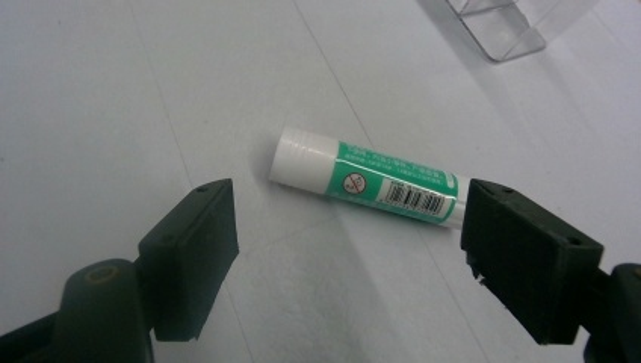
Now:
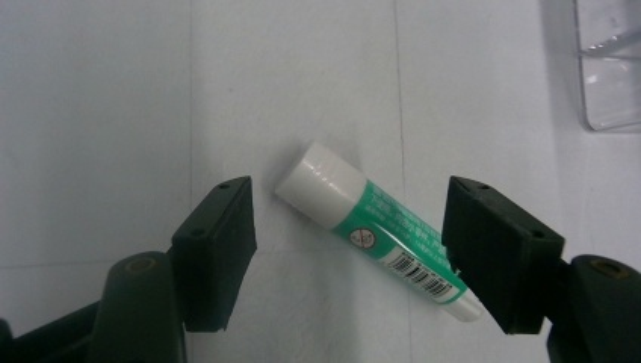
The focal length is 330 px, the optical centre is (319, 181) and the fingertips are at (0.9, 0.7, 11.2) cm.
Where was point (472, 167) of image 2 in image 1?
[423, 119]
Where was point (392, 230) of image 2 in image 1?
[374, 167]
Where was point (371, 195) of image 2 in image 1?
[346, 147]
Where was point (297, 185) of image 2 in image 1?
[285, 163]
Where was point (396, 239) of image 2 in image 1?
[381, 173]
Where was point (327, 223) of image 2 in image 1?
[321, 186]
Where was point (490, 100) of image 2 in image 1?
[411, 66]
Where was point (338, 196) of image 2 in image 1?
[319, 156]
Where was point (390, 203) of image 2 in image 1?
[365, 150]
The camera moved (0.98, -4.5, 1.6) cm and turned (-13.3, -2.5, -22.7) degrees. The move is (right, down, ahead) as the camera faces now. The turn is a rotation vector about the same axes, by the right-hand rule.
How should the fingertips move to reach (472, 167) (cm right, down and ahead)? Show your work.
Same point in image 1: (423, 119)
Lens distortion: small
With the camera's turn undone = (423, 119) rotated by (13.3, 2.5, 22.7) degrees = (478, 88)
Disparity in y = 88 - 167 = -79 px
Pixels from centre = 88 - 181 = -93 px
Depth = (focal length * move down - pixels from centre * move ahead) / disparity = (330 * (-4.5) - (-93) * 1.6) / (-79) = (-1485 - (-148.8)) / (-79) = -1336.2 / (-79) = 16.9 cm
Right of the camera = (x - centre x) * depth / focal length = (472 - 319) * 16.9 / 330 = 7.8 cm
Down from the camera = (y - centre y) * depth / focal length = (167 - 181) * 16.9 / 330 = -0.7 cm
From the fingertips = (right, down, depth) - fingertips = (7.8, -0.7, 16.9) - (0.9, 0.7, 11.2) = (6.9, -1.4, 5.7) cm
Between the fingers? no
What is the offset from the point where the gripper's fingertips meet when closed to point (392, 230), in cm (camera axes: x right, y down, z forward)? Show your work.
Same point in image 1: (374, 167)
Lens distortion: small
With the camera's turn undone = (374, 167) rotated by (13.3, 2.5, 22.7) degrees = (407, 116)
Disparity in y = 116 - 230 = -114 px
Pixels from centre = 116 - 181 = -65 px
Depth = (focal length * move down - pixels from centre * move ahead) / disparity = (330 * (-4.5) - (-65) * 1.6) / (-114) = (-1485 - (-104)) / (-114) = -1381 / (-114) = 12.1 cm
Right of the camera = (x - centre x) * depth / focal length = (392 - 319) * 12.1 / 330 = 2.7 cm
Down from the camera = (y - centre y) * depth / focal length = (230 - 181) * 12.1 / 330 = 1.8 cm
From the fingertips = (right, down, depth) - fingertips = (2.7, 1.8, 12.1) - (0.9, 0.7, 11.2) = (1.8, 1.1, 0.9) cm
Between the fingers? maybe
